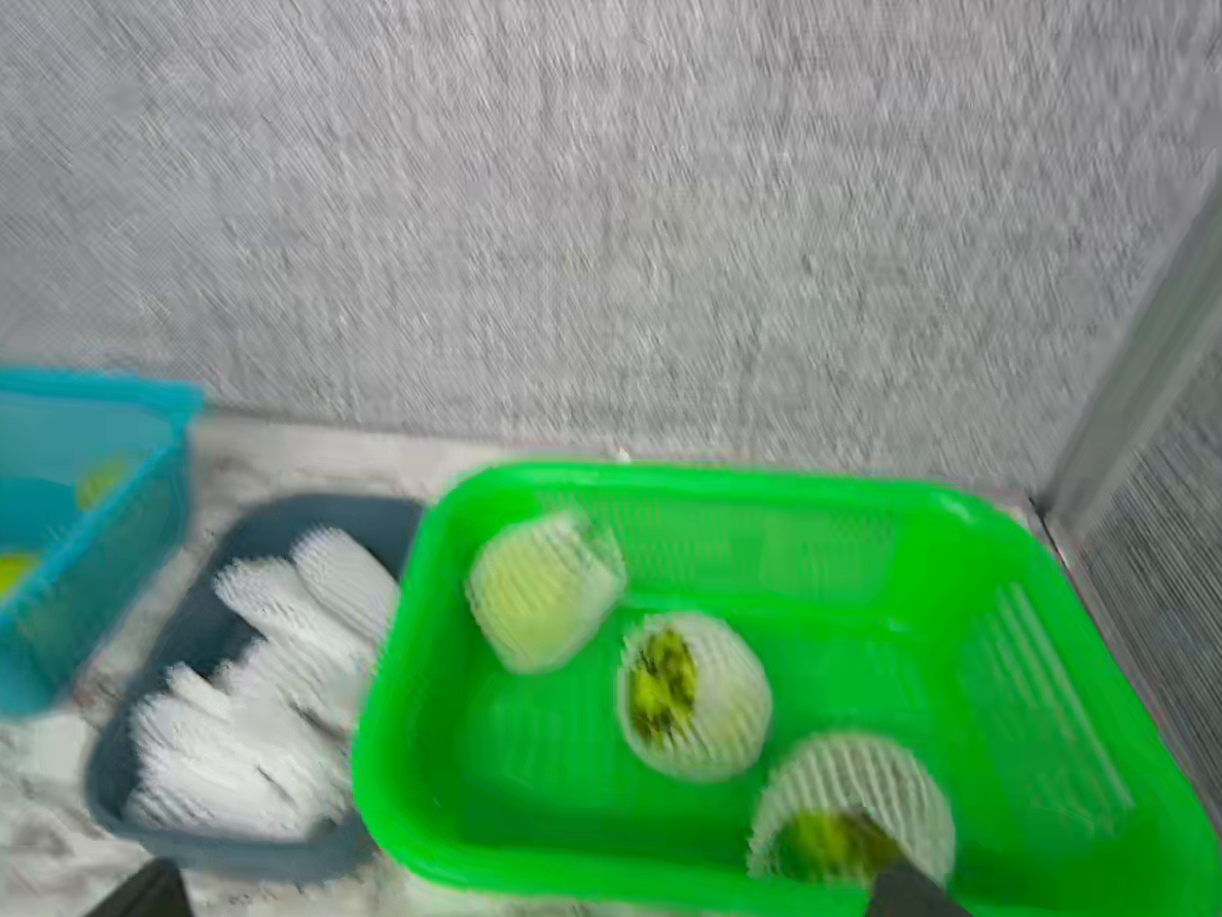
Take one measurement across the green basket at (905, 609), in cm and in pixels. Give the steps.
Physical span ≈ 38.3 cm
Opposite edges: (387, 647), (1159, 741)
Apparent span = √((1159 - 387)² + (741 - 647)²) = 778 px
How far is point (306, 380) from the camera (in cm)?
67.4
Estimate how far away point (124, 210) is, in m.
0.609
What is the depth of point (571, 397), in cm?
61.6
